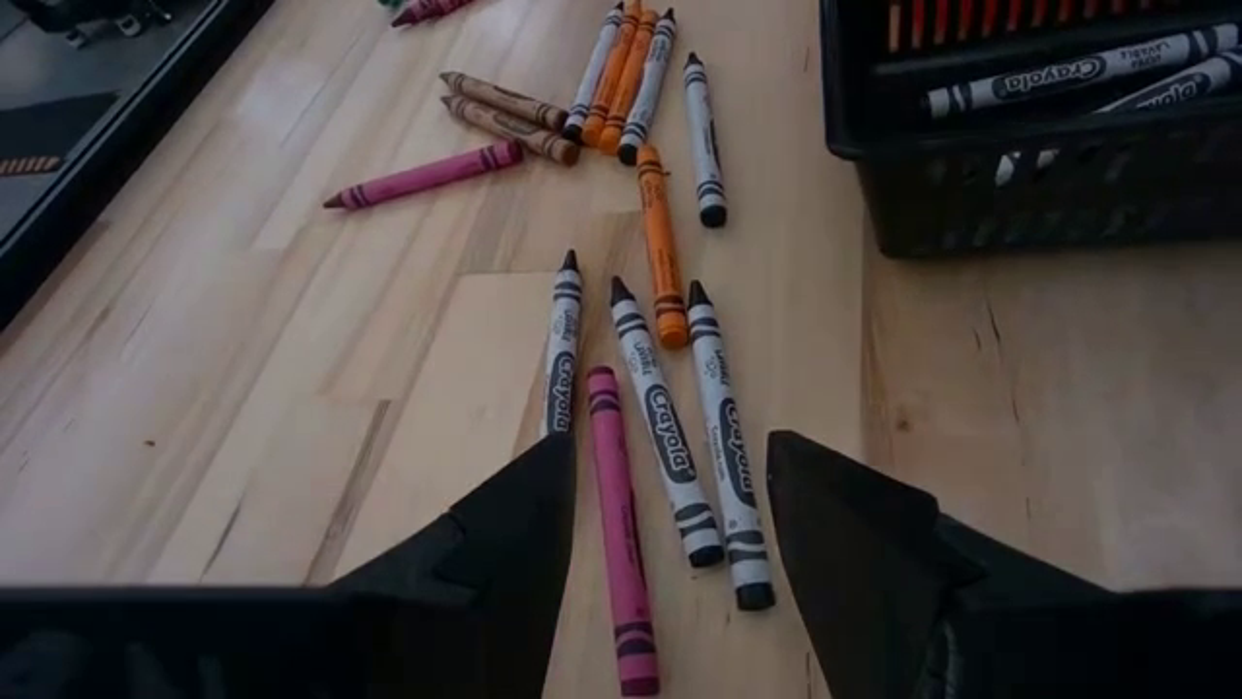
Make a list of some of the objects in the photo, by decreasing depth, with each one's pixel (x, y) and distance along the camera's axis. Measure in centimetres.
orange crayon: [608, 82]; 25.2 cm
pink crayon: [495, 156]; 24.9 cm
brown crayon: [552, 117]; 24.9 cm
orange crayon: [629, 82]; 24.8 cm
white crayon: [579, 109]; 24.6 cm
brown crayon: [552, 146]; 24.1 cm
white crayon: [635, 131]; 23.0 cm
white crayon: [713, 204]; 19.8 cm
white crayon: [561, 352]; 18.5 cm
brown crayon: [672, 327]; 17.8 cm
white crayon: [1186, 49]; 17.4 cm
white crayon: [1213, 78]; 16.8 cm
white crayon: [695, 521]; 14.7 cm
white crayon: [746, 550]; 14.0 cm
pink crayon: [635, 649]; 13.7 cm
black plastic basket: [1004, 179]; 13.5 cm

